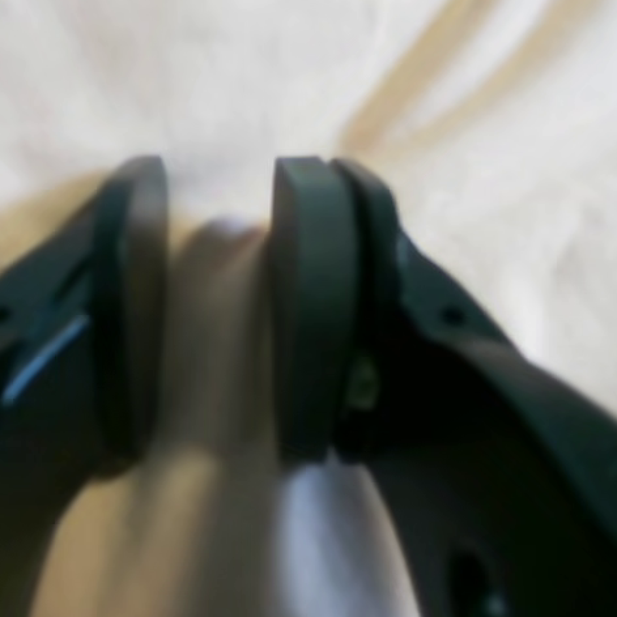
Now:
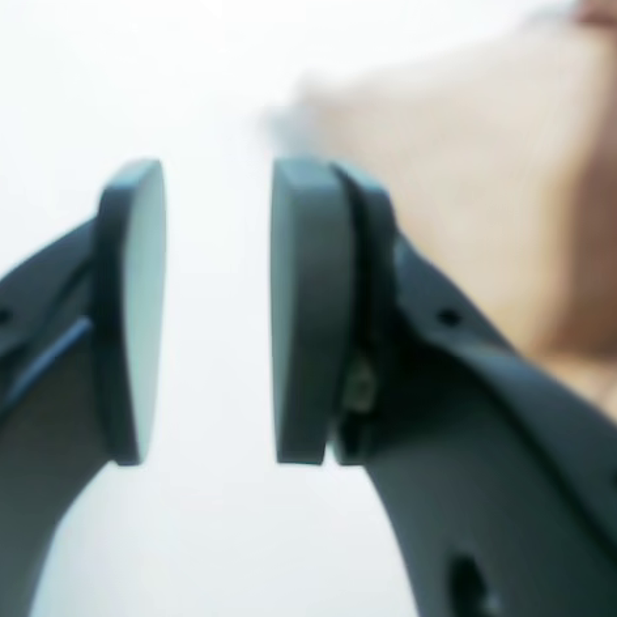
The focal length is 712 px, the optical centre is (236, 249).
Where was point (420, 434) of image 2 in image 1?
on the gripper
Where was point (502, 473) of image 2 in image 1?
on the gripper
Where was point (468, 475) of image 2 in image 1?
on the gripper
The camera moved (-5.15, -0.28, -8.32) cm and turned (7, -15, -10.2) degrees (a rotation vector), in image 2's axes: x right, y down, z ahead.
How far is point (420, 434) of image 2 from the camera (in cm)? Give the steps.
In image 1: it moves with the camera, so can't triangulate
Estimated depth ~ 8.4 cm
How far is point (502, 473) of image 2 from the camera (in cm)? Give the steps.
In image 1: it moves with the camera, so can't triangulate
Estimated depth ~ 6.9 cm
